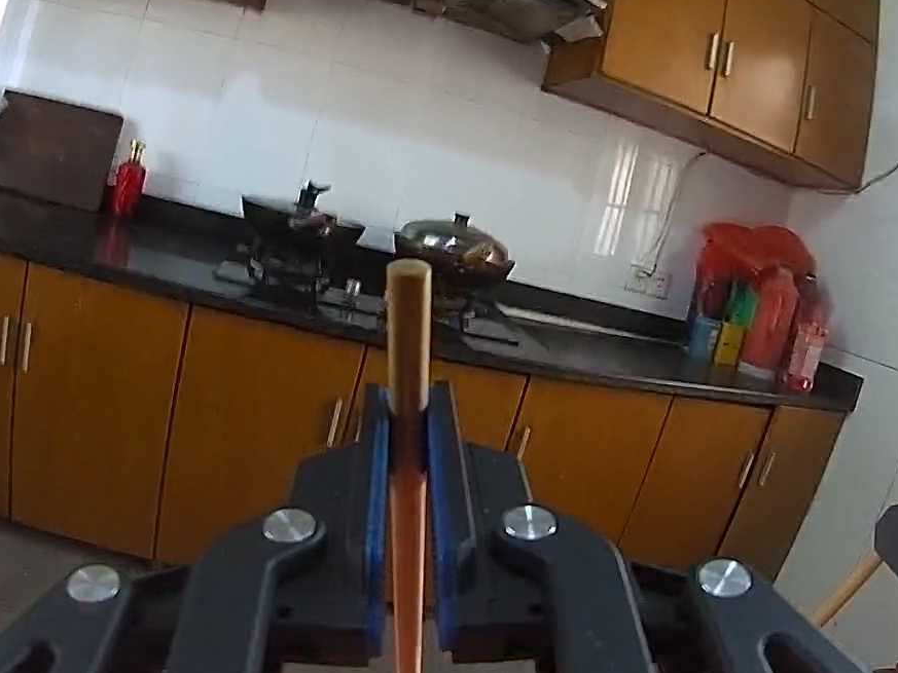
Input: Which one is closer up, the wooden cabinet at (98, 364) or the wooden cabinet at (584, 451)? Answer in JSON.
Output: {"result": "wooden cabinet at (98, 364)"}
